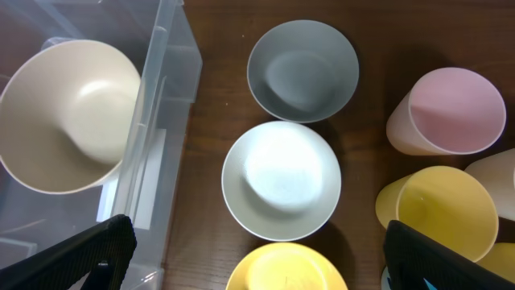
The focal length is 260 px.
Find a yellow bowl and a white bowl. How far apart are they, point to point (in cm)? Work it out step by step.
Yellow bowl: at (283, 266), depth ≈ 28.7 cm
White bowl: at (282, 174), depth ≈ 30.4 cm
Difference across the image ≈ 9.9 cm
Depth difference = 30.4 - 28.7 = 1.7 cm
Total distance = √(difference across the image² + depth difference²) = √(9.9² + 1.7²) = 10.0 cm
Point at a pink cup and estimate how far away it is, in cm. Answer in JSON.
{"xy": [447, 119], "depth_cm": 27.4}
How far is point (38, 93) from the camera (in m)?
0.287
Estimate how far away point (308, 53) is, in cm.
32.5
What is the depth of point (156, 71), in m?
0.203
